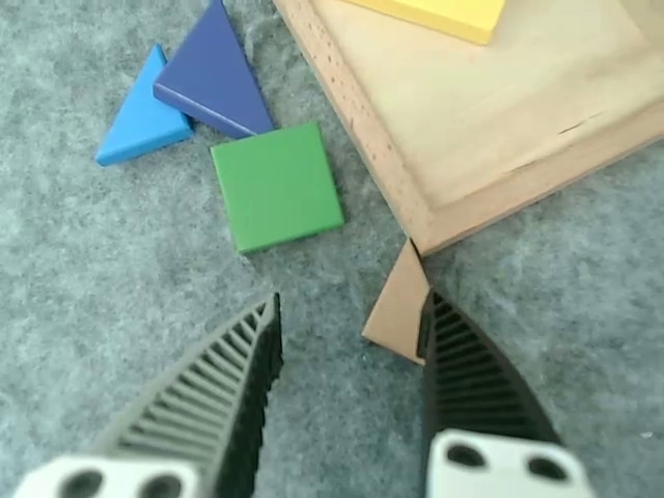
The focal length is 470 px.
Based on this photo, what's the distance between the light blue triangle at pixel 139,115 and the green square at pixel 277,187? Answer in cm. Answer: I'd say 5.3 centimetres.
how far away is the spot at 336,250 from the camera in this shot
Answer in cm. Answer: Somewhere near 14.5 centimetres.
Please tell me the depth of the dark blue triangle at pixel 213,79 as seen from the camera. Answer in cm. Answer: 14.5 centimetres, roughly.
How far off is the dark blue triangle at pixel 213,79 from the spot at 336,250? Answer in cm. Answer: Straight line: 6.5 centimetres.
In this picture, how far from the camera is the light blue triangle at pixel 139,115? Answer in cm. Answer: I'd say 14.8 centimetres.
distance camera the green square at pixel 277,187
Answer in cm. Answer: That's 13.1 centimetres.
